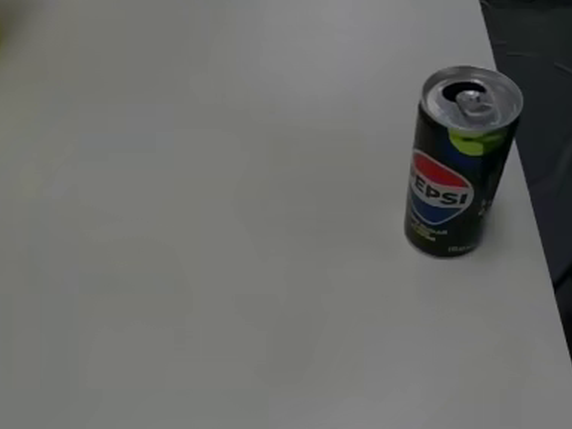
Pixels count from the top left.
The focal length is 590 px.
Input: Determine whether the can is wider than 100 mm. Return a boolean.
Output: False
Input: Roughly how long would you say the can is in millimeters?
Output: 111 mm.
